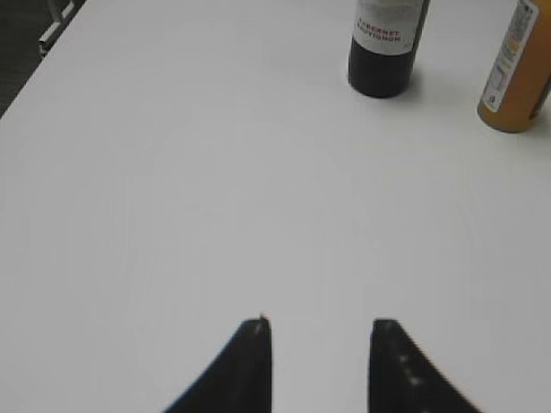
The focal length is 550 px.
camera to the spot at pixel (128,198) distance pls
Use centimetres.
It's roughly 45.6 centimetres from the lens.
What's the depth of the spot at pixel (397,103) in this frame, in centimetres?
It's 53.1 centimetres away.
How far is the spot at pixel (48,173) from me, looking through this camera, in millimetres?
Around 476 millimetres.
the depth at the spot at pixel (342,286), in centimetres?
Maybe 39.9 centimetres.
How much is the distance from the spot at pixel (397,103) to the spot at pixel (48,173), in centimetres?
It's about 31.8 centimetres.
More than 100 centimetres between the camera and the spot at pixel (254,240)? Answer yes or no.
No
